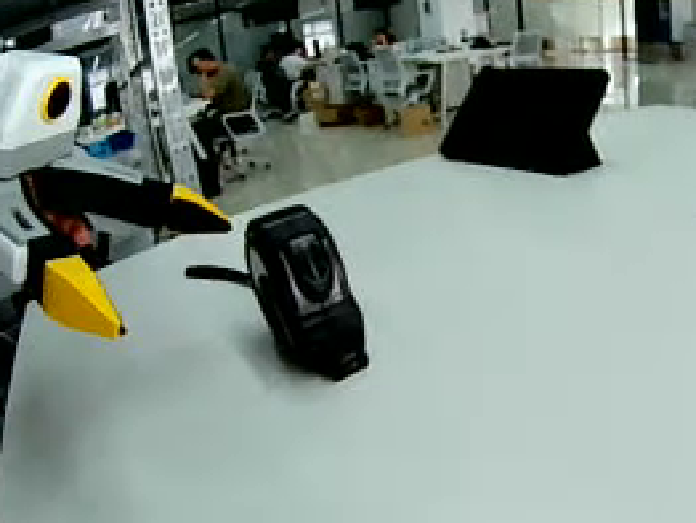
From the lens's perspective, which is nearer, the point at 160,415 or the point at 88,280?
the point at 88,280

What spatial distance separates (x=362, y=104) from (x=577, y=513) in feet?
17.569

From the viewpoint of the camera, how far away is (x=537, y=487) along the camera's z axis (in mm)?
206

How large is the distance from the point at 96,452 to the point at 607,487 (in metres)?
0.278

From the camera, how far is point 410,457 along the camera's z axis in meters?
0.242

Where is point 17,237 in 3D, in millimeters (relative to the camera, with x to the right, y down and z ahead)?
(-157, -13, 231)

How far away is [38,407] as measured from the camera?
0.365 meters

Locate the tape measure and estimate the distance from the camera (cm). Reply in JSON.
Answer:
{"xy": [304, 290], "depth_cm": 31.5}

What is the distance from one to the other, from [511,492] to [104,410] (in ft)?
0.873

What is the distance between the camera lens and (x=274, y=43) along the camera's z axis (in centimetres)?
591.7

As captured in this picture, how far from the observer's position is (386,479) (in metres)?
0.232

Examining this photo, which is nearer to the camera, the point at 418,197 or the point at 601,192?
the point at 601,192

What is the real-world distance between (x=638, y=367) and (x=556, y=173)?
402 millimetres

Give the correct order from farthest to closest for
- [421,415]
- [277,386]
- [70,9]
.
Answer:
[70,9] → [277,386] → [421,415]

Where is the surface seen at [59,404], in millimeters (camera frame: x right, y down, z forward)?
(-214, 97, 362)

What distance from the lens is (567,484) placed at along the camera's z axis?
20.2cm

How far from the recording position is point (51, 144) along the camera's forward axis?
28.5 centimetres

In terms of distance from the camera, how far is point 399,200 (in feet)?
2.007
